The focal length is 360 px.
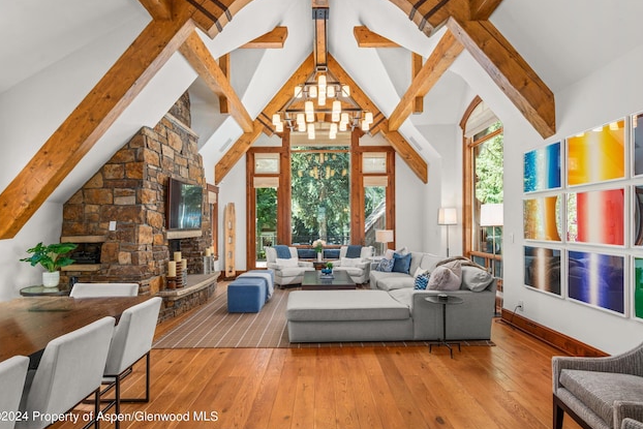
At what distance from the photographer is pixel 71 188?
439 centimetres

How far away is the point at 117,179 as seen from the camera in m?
4.54

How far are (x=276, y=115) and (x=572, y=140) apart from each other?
3.97 metres

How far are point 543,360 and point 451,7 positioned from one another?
3.59m

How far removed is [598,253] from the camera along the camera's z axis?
10.6ft

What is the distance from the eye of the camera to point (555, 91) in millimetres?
3845

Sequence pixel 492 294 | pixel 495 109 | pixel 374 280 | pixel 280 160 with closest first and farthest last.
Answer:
pixel 492 294 < pixel 495 109 < pixel 374 280 < pixel 280 160

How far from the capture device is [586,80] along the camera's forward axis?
3433 millimetres

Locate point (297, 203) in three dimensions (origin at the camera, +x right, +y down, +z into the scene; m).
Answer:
(-0.63, -0.29, 9.26)

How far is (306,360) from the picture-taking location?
3.49 m

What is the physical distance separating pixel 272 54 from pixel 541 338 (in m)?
5.93

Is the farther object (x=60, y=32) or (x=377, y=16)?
(x=377, y=16)

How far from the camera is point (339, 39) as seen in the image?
684 centimetres

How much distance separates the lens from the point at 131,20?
3.46 m

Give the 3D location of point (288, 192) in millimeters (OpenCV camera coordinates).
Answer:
(-830, -549, 9119)

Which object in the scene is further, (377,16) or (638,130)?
(377,16)

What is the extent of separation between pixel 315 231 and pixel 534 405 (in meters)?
6.96

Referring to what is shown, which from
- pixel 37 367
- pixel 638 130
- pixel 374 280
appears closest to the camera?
pixel 37 367

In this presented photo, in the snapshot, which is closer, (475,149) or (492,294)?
(492,294)

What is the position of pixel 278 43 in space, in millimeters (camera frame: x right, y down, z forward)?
(-681, -2698, 5688)

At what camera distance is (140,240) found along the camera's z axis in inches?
177

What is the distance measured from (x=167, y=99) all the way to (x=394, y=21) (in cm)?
322

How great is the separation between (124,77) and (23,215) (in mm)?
1752
